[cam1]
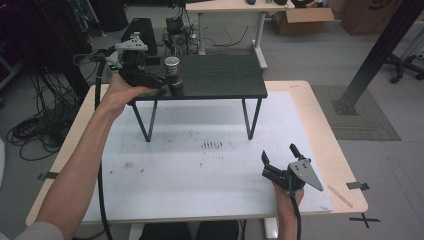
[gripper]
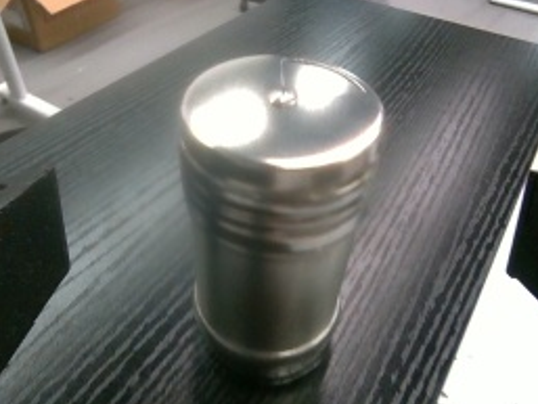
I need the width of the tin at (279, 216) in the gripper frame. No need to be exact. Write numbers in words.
three centimetres
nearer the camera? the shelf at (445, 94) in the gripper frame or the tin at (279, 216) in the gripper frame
the tin
